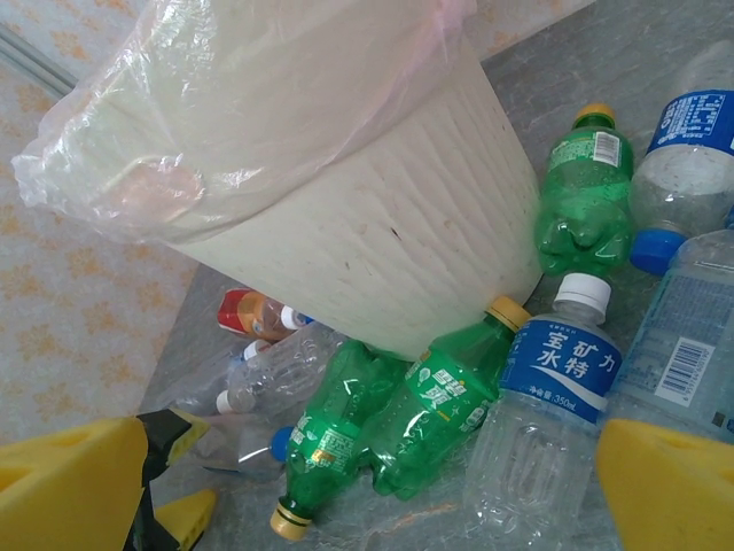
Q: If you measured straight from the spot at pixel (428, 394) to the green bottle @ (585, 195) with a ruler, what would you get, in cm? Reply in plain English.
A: The green bottle @ (585, 195) lies at a distance from the spot at pixel (428, 394) of about 17.1 centimeters.
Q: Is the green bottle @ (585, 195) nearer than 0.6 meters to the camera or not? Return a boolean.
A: true
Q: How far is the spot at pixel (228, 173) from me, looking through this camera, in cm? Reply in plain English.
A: The depth of the spot at pixel (228, 173) is 19.6 centimeters.
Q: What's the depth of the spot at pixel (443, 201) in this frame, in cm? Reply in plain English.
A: The estimated depth of the spot at pixel (443, 201) from the camera is 25.9 centimeters.
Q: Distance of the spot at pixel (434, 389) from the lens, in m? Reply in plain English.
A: The spot at pixel (434, 389) has a depth from the camera of 0.298 meters.
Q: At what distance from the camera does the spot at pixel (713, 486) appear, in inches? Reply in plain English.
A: The estimated depth of the spot at pixel (713, 486) from the camera is 2.5 inches.
